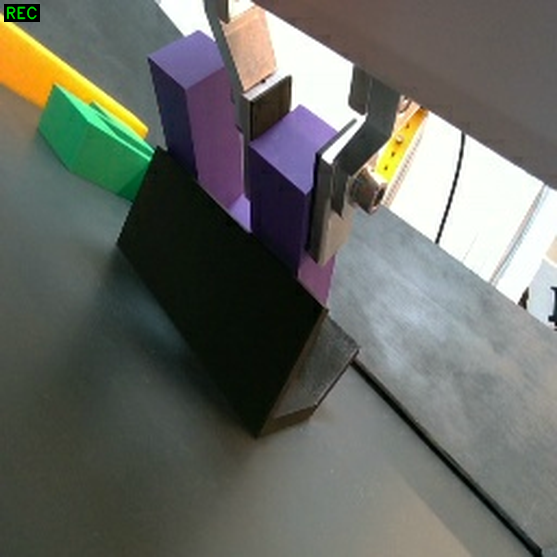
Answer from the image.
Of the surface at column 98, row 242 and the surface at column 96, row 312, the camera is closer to the surface at column 96, row 312.
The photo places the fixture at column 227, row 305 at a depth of 15 centimeters.
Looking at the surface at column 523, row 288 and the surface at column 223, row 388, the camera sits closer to the surface at column 223, row 388.
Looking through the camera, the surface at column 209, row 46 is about 16 centimeters away.
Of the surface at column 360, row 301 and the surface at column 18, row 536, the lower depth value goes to the surface at column 18, row 536.
